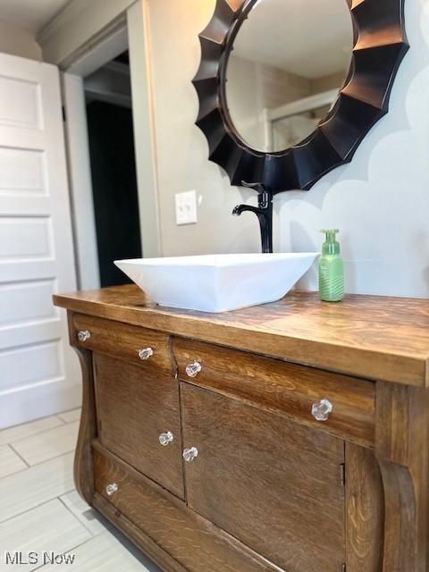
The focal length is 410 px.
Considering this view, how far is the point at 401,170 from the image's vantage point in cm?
102

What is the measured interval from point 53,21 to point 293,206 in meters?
1.89

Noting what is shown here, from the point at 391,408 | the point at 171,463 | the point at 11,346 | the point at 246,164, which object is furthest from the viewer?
the point at 11,346

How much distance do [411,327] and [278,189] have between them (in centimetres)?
70

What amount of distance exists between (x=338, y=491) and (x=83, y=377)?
960 millimetres

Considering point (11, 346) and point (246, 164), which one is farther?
point (11, 346)

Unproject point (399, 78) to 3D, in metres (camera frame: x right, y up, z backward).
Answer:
(0.46, 0.51, -1.00)

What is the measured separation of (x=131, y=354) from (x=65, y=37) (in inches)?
76.6

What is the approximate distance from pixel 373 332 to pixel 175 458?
65 centimetres

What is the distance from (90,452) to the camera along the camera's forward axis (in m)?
1.43

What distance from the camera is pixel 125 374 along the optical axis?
3.98ft

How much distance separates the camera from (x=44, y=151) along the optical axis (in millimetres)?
2289

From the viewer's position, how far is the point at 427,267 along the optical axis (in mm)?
1002

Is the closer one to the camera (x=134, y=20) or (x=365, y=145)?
(x=365, y=145)

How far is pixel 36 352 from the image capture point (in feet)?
7.63

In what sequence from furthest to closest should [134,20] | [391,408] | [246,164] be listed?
[134,20] → [246,164] → [391,408]

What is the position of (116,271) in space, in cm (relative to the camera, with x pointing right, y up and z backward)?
(-78, 12, -326)

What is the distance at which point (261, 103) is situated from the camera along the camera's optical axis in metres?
1.31

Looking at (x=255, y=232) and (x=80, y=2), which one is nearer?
(x=255, y=232)

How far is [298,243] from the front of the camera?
1.28m

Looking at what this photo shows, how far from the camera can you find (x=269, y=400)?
30.3 inches

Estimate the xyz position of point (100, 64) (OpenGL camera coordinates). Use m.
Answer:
(-0.63, 1.22, -2.25)
